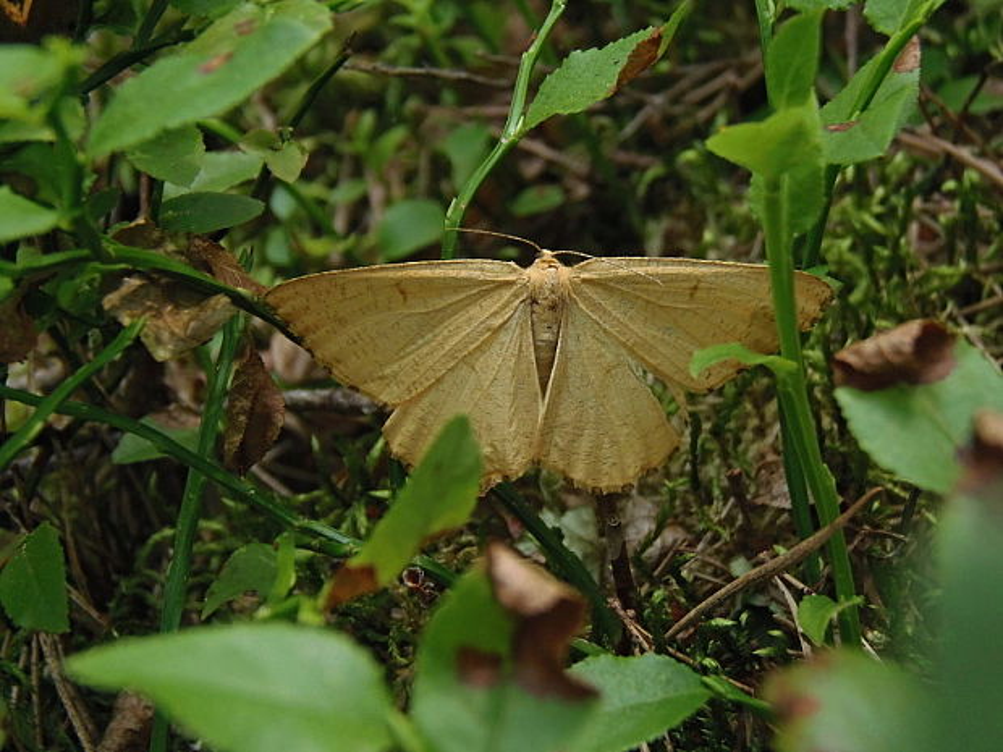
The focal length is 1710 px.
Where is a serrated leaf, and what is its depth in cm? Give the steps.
Pixel: (419, 510)
Edge pixels: (340, 600), (474, 440)
Span in pixels = √((474 - 340)² + (600 - 440)²) = 209 px
Actual span ≈ 1.3 cm
Distance from the camera = focal length · actual span / span in pixels = 1710 · 1.3 / 209 = 10.6 cm
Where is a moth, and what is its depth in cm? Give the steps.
Pixel: (537, 353)
Edge pixels: (309, 348), (819, 314)
Span in pixels = √((819 - 309)² + (348 - 314)²) = 511 px
Actual span ≈ 4.5 cm
Distance from the camera = focal length · actual span / span in pixels = 1710 · 4.5 / 511 = 15.1 cm
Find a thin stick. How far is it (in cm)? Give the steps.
Pixel: (772, 565)
Edge pixels: (665, 636), (882, 490)
Span in pixels = √((882 - 665)² + (636 - 490)²) = 262 px
Actual span ≈ 2.0 cm
Distance from the camera = focal length · actual span / span in pixels = 1710 · 2.0 / 262 = 13.1 cm
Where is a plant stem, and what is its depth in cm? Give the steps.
Pixel: (799, 400)
Edge pixels: (764, 180), (848, 642)
Span in pixels = √((848 - 764)² + (642 - 180)²) = 470 px
Actual span ≈ 3.3 cm
Distance from the camera = focal length · actual span / span in pixels = 1710 · 3.3 / 470 = 12.0 cm
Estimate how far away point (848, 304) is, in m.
0.180
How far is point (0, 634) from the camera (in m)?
0.164
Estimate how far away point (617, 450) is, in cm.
15.1
